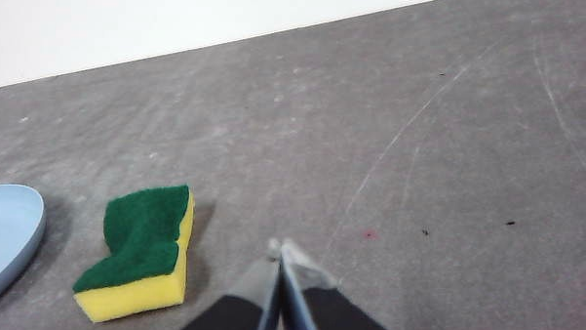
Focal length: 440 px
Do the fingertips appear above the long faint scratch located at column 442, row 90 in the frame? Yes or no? No.
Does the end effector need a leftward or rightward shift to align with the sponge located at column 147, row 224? left
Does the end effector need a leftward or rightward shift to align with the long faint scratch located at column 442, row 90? right
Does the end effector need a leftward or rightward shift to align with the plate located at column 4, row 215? left
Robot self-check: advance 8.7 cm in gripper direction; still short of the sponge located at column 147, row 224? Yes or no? Yes.
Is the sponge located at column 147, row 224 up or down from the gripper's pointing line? down
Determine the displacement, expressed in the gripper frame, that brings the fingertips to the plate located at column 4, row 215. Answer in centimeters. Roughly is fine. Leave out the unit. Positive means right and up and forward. -26, -12, 26
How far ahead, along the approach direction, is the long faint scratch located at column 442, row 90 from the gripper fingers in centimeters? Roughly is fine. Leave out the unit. 34
